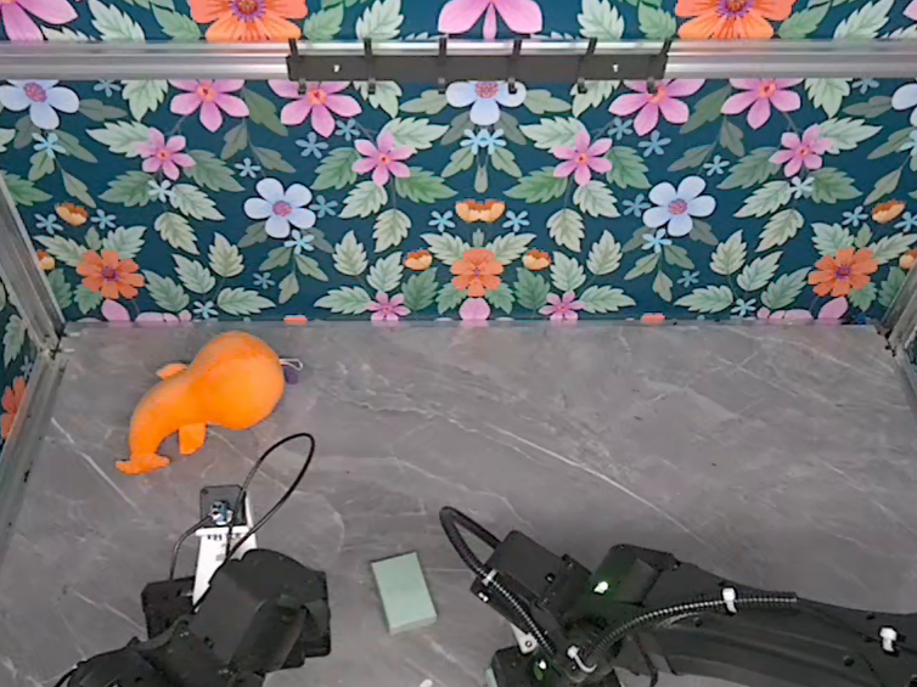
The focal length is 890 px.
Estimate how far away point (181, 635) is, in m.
0.558
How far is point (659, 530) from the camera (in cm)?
103.4
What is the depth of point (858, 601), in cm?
97.6
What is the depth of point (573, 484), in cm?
107.0
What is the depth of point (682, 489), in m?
1.068
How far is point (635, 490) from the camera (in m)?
1.062
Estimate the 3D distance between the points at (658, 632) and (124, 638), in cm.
61.3
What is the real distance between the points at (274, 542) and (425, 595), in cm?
19.6
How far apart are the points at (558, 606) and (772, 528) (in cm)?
46.5
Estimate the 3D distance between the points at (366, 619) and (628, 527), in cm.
32.2
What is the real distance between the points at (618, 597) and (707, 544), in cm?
44.6
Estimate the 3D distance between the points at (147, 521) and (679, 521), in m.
0.617
